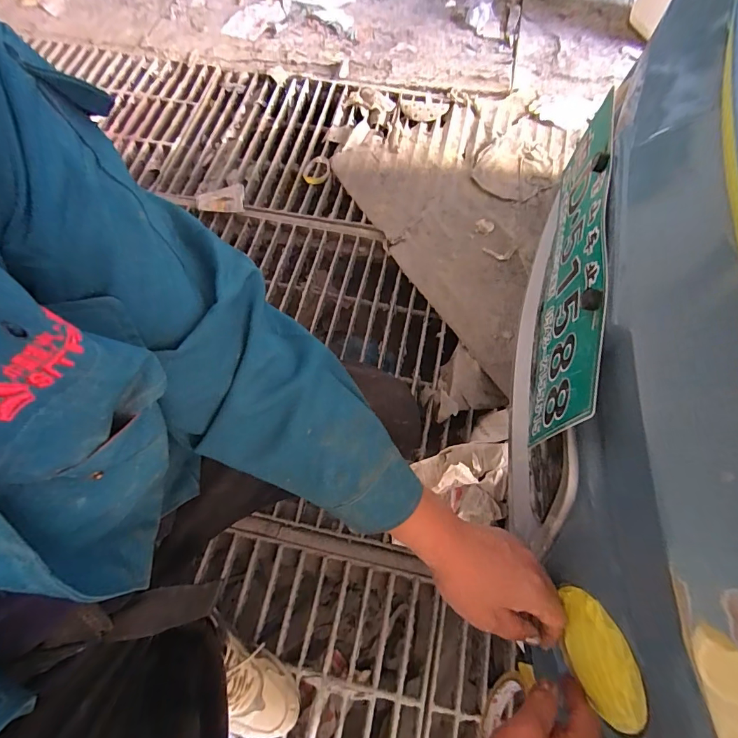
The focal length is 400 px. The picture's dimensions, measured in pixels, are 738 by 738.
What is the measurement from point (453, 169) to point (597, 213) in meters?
0.750

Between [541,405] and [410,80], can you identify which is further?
[410,80]

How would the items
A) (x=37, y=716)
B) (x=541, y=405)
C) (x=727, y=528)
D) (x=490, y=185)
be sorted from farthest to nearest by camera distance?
(x=490, y=185) → (x=541, y=405) → (x=37, y=716) → (x=727, y=528)

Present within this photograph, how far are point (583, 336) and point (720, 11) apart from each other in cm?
64.3

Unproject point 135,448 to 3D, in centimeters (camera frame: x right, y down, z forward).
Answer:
(-14.0, 4.8, 24.1)

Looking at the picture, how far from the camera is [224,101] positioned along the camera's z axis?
1256 mm

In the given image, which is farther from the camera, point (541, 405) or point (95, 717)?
point (541, 405)

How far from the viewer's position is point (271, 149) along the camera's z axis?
118.5 centimetres

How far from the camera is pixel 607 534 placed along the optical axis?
1.121 feet

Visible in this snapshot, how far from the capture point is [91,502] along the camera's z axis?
0.766 ft

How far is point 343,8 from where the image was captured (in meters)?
1.415

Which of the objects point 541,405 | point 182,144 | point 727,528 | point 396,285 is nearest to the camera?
point 727,528

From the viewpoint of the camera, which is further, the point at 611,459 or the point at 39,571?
the point at 611,459

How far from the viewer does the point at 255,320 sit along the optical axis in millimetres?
317

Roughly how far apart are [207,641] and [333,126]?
126.5cm

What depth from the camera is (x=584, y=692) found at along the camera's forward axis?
1.185 feet

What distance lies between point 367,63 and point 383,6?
0.348 m

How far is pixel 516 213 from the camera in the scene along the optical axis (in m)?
1.038

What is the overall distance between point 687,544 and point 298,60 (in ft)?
5.215

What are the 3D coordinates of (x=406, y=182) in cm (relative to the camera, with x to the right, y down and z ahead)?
(10.2, -50.1, 107.9)

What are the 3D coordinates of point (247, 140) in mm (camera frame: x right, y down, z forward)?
(-364, -684, 1199)

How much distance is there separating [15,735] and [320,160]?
120.5cm

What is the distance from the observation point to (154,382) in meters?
0.212
